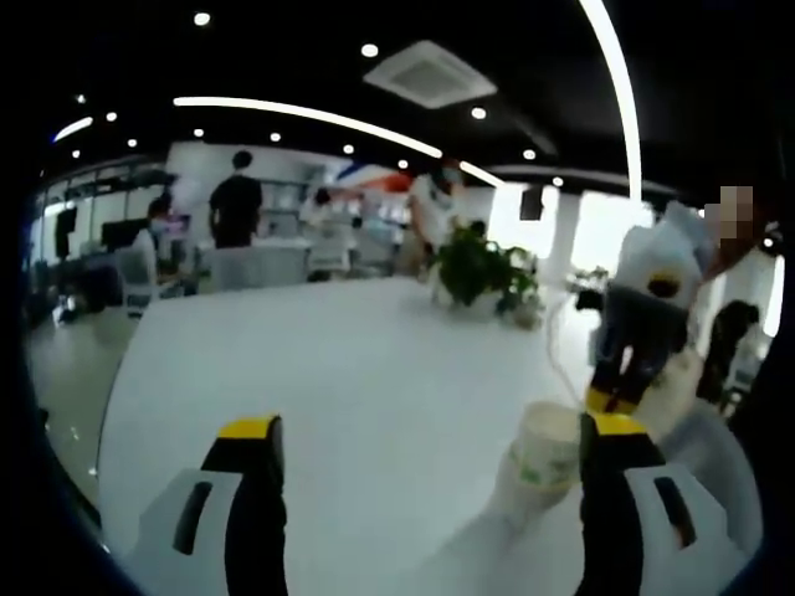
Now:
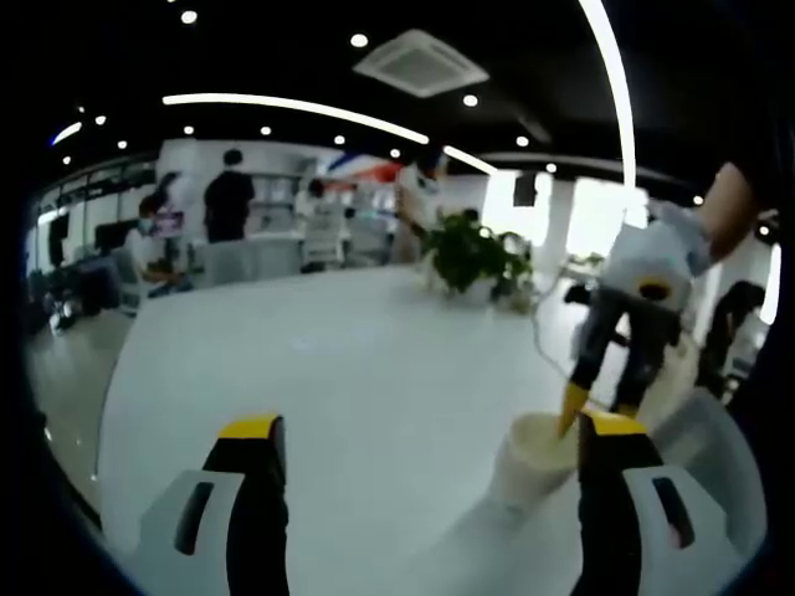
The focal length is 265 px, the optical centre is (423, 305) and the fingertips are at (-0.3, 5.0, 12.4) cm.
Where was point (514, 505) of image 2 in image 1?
[515, 522]
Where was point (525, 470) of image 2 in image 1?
[528, 482]
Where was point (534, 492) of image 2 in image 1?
[536, 505]
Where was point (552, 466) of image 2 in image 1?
[554, 478]
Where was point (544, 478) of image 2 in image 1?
[546, 491]
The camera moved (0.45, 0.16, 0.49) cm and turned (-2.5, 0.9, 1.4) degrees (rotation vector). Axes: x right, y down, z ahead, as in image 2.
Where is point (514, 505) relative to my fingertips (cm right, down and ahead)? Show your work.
In image 1: (515, 522)
Lens distortion: too large to triangulate
Estimated depth ≈ 18.6 cm
Right of the camera ≈ 8.7 cm
Down from the camera ≈ 19.1 cm
From the fingertips = (right, down, depth) − fingertips = (8.7, 19.1, 18.6) − (-0.3, 5.0, 12.4) = (9.0, 14.1, 6.2) cm
Between the fingers? no
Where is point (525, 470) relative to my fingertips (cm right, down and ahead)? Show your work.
In image 1: (528, 482)
Lens distortion: too large to triangulate
Estimated depth ≈ 16.6 cm
Right of the camera ≈ 8.0 cm
Down from the camera ≈ 12.9 cm
From the fingertips = (right, down, depth) − fingertips = (8.0, 12.9, 16.6) − (-0.3, 5.0, 12.4) = (8.3, 7.9, 4.2) cm
Between the fingers? no
